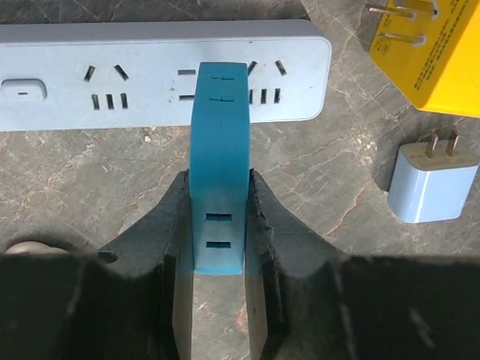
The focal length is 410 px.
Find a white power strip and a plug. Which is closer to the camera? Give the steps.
White power strip: at (63, 76), depth ≈ 17.6 cm
Plug: at (433, 173), depth ≈ 23.1 cm
Comparison: 17.6 < 23.1
Answer: white power strip
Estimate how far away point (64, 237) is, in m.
0.270
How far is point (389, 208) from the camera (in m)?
0.283
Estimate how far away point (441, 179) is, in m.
0.234
